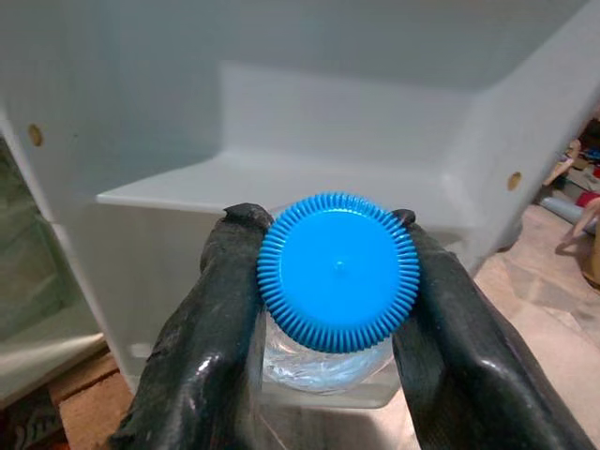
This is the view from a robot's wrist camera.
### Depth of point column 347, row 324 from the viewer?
It's roughly 2.7in from the lens.

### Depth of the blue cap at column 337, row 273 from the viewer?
It's roughly 2.8in from the lens.

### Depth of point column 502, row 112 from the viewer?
It's roughly 10.8in from the lens.

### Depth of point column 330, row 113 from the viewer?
It's roughly 11.9in from the lens.

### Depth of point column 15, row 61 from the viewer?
It's roughly 8.6in from the lens.

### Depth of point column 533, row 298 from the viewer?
It's roughly 42.8in from the lens.

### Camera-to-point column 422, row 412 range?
I'd say 2.8in.

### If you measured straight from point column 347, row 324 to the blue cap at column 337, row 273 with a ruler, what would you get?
Roughly 0.4in in a straight line.

